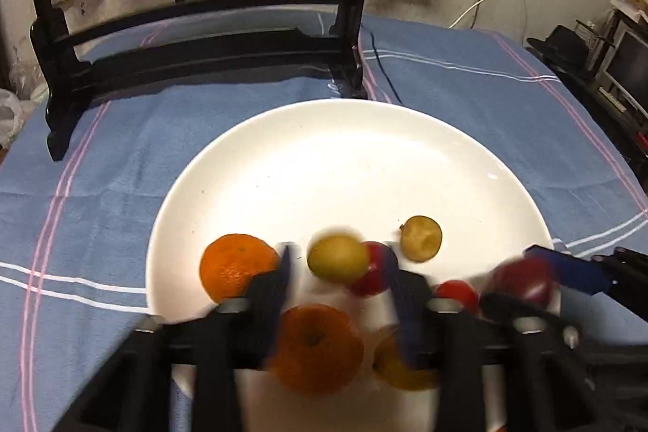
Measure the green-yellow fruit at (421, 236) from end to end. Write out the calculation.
Physical span ≈ 2.9 cm
Opposite edges: (421, 215), (421, 262)
Span in the image = 262 - 215 = 47 px
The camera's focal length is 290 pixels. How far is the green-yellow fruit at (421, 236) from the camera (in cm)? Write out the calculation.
Depth = focal length × physical span / span in the image = 290 × 2.9 / 47 = 17.9 cm
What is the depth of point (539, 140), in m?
0.297
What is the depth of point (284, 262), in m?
0.110
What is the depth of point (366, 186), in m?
0.213
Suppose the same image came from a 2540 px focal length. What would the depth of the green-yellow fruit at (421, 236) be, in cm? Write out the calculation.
Depth = focal length × physical span / span in the image = 2540 × 2.9 / 47 = 156.7 cm
